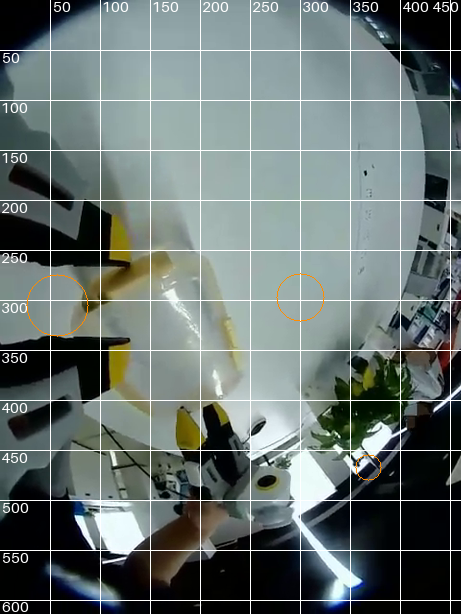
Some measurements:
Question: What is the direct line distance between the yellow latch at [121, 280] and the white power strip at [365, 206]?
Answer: 38.5 cm.

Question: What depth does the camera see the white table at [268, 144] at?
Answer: 15.7 cm.

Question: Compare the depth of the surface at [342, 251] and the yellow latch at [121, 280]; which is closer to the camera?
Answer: The yellow latch at [121, 280].

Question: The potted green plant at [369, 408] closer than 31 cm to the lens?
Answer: No.

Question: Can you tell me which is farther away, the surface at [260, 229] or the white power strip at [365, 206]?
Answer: The white power strip at [365, 206].

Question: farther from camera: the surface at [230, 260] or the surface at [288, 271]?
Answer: The surface at [288, 271].

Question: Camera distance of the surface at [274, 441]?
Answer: 107.1 cm.

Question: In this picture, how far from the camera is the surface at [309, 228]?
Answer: 24.0 cm.

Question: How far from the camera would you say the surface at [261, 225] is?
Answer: 21.0 cm.

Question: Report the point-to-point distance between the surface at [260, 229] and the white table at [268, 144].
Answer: 9.8 cm.

